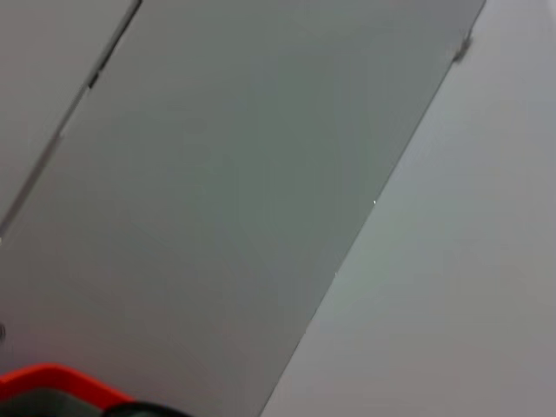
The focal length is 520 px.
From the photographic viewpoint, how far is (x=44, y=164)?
1.908 feet

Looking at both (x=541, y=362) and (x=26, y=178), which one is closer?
(x=541, y=362)

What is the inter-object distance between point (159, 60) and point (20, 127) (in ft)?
0.55

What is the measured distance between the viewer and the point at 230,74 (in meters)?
0.64

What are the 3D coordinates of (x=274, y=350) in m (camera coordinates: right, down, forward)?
(-0.013, 0.193, 0.725)

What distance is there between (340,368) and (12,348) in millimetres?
384

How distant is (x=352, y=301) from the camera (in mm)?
699

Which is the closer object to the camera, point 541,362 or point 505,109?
point 541,362

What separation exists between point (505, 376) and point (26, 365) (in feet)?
1.68

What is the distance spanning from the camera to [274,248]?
701 millimetres

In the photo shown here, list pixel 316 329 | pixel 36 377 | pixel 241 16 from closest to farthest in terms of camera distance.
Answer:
pixel 36 377
pixel 241 16
pixel 316 329

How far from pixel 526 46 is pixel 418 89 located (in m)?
0.14

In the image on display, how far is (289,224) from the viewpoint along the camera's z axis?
70.3cm

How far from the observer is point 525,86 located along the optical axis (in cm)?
64.6

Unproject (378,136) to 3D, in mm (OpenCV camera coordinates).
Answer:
(132, -103, 736)

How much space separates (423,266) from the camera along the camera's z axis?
63.6cm

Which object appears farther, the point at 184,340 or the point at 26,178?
the point at 184,340

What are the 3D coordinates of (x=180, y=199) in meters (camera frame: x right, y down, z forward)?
(-0.126, -0.013, 0.641)

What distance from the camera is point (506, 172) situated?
609 millimetres

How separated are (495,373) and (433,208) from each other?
22.3cm

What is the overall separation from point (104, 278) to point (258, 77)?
305mm

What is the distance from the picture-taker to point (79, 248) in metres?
0.61

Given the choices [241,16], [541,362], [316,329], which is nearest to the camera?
[541,362]
